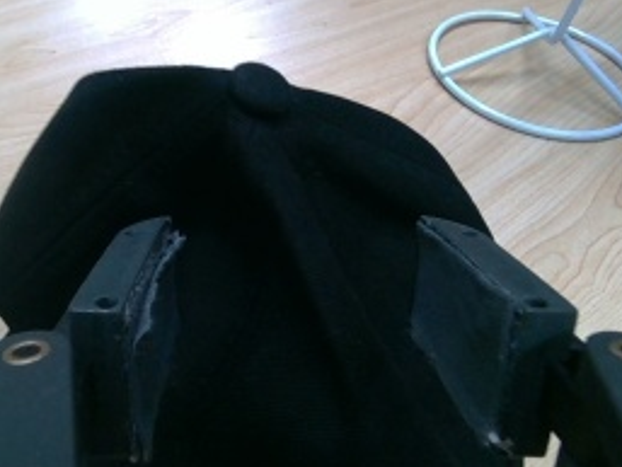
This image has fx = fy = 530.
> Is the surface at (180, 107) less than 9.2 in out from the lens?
Yes.
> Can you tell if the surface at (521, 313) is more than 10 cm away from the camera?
No.
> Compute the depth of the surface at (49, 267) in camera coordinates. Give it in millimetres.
Close to 115 mm.
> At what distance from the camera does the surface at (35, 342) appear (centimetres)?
Close to 6 cm.
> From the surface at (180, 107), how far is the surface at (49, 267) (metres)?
About 0.05 m.
